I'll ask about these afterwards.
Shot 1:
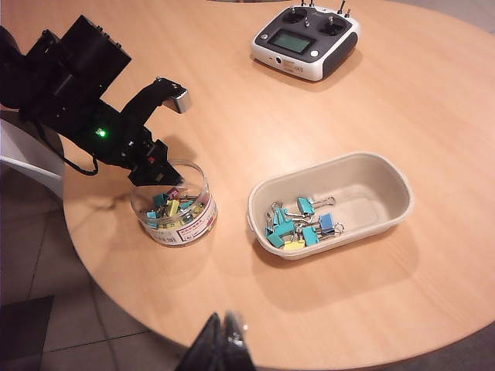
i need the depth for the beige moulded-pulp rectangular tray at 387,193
44.6 cm.
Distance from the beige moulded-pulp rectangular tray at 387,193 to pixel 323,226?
9.4 cm.
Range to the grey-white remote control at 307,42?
63.7 cm.
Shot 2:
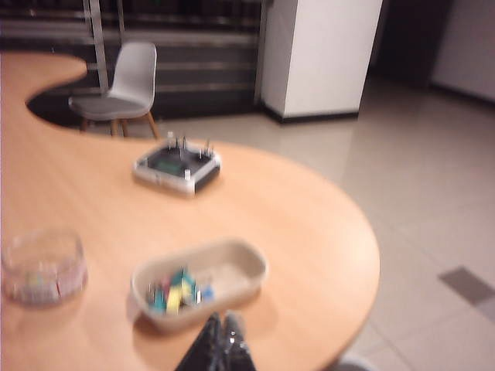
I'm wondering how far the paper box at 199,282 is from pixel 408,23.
613.6 cm.
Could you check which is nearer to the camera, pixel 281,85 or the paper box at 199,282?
The paper box at 199,282.
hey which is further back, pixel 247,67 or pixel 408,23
Pixel 408,23.
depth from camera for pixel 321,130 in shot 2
370.5 cm.
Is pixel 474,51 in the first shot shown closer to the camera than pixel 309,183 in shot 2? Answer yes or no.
Yes.
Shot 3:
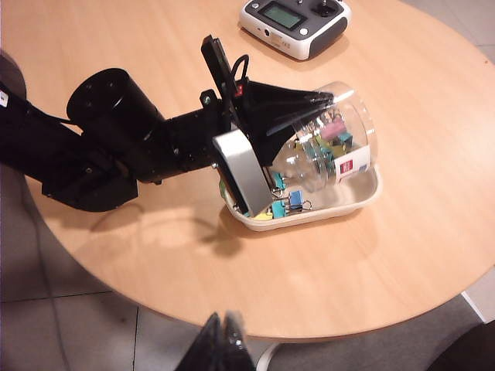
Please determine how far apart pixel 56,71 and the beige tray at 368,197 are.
55.0 cm.
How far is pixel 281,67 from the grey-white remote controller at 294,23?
8.0 cm.
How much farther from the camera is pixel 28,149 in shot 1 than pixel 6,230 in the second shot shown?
18.4 cm.
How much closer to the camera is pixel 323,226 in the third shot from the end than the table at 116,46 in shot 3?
21.9 cm.
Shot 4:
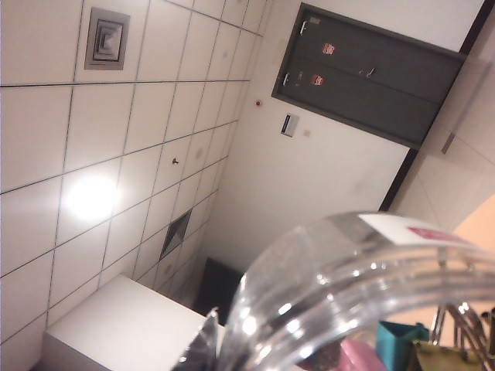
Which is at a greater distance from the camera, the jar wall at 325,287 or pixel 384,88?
Pixel 384,88.
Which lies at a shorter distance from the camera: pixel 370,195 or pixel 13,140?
Pixel 13,140.
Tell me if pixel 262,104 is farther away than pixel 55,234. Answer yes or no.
Yes.
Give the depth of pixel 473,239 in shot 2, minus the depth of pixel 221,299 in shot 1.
172.0 cm.
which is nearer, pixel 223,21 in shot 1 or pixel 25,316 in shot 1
Pixel 223,21 in shot 1.
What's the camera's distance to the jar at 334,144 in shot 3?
33.4 cm.
